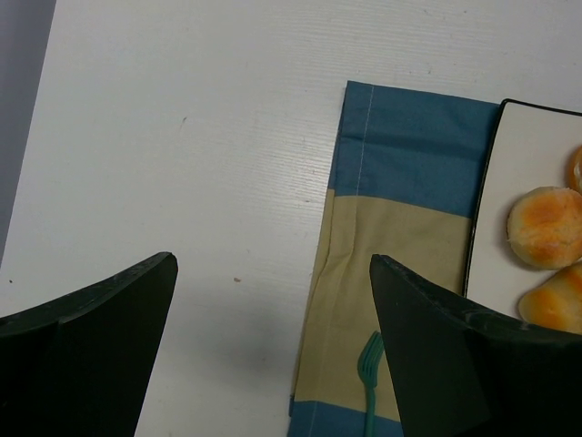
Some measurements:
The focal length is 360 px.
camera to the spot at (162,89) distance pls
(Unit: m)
roughly 0.367 m
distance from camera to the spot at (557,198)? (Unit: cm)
roughly 28.4 cm
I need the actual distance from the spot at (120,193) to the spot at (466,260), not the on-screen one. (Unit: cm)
roughly 34.1 cm
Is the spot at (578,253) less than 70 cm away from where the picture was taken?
yes
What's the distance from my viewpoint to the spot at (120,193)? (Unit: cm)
roughly 36.6 cm
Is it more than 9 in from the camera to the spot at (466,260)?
yes
